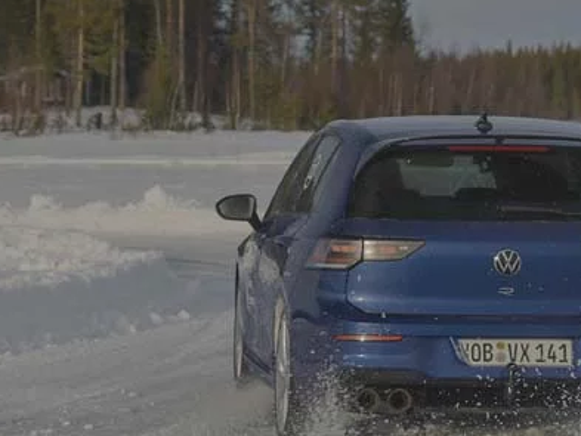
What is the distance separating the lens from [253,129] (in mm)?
71078

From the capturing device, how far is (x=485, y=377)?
735 cm

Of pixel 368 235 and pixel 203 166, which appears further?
pixel 203 166

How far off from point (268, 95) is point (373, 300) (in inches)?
2503

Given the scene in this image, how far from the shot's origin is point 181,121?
6705cm

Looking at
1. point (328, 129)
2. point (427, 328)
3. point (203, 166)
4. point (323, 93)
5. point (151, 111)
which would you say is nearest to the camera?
point (427, 328)

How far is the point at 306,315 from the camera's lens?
7.62 m

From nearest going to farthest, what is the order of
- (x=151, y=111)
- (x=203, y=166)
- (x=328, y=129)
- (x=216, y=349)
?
(x=328, y=129)
(x=216, y=349)
(x=203, y=166)
(x=151, y=111)

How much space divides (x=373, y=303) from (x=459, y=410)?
630 millimetres

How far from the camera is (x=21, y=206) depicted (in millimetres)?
31682

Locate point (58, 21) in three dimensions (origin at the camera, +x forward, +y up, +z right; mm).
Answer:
(77134, 9534, -11221)

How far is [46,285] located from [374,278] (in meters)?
7.05

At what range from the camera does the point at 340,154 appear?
8117 millimetres

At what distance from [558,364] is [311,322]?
1135 millimetres

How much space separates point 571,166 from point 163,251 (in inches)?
561

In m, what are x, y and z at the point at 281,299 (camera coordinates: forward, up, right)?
(8.13, -0.41, -0.05)

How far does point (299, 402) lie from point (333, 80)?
7172 centimetres

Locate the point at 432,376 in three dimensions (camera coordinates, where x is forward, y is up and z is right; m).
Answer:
(7.33, -0.71, 0.64)

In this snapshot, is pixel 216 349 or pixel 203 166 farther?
pixel 203 166

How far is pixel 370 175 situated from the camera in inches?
304

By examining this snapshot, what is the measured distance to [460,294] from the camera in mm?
7378

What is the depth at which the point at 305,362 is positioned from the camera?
7.54m

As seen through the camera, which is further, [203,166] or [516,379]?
[203,166]
